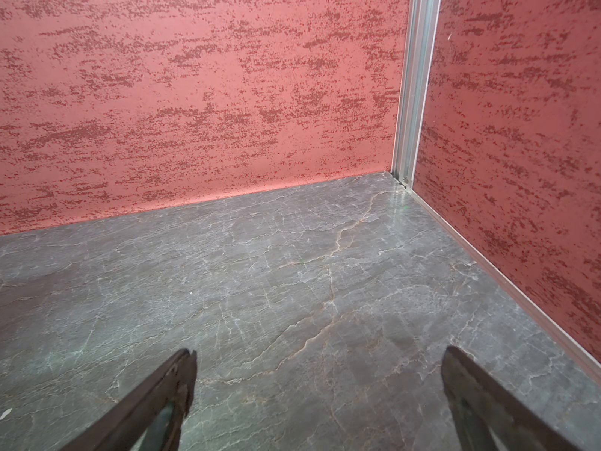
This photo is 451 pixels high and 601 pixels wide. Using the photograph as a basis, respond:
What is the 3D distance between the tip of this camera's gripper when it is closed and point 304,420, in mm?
123

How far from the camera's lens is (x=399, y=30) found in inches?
15.17

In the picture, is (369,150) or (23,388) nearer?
(23,388)

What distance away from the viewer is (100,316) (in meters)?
0.278

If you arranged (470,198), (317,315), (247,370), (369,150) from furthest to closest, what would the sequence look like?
1. (369,150)
2. (470,198)
3. (317,315)
4. (247,370)

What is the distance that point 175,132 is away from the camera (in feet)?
1.350

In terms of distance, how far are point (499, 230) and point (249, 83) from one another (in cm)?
40.4

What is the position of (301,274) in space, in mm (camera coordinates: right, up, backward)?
(2, -53, -294)

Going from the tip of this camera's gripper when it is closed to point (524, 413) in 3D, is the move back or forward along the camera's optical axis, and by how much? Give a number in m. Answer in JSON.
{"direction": "back", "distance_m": 0.034}

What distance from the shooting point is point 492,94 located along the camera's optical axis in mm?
293

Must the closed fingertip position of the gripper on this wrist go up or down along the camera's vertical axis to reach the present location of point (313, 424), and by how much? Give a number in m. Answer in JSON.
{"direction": "down", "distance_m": 0.084}

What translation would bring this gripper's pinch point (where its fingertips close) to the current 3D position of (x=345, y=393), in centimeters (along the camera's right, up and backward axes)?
(3.1, -7.2, -10.0)

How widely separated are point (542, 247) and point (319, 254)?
0.248 metres

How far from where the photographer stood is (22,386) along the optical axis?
23.0 centimetres

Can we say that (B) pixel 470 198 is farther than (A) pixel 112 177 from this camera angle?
No

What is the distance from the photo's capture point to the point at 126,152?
0.417 meters

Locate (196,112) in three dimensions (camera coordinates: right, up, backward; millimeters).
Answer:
(-161, 165, -401)

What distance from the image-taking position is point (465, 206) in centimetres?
37.0

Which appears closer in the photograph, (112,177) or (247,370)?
(247,370)

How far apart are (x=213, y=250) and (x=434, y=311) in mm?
269

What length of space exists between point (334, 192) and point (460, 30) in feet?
0.884

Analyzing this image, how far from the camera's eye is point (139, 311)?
10.96 inches

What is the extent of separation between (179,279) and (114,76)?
0.283 metres

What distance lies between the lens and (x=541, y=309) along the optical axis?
0.921ft

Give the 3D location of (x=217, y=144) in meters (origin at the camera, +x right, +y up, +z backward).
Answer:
(-0.139, 0.128, -0.432)

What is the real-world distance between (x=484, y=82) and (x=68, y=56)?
535 mm

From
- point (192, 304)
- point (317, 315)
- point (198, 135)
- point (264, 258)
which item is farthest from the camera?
point (198, 135)
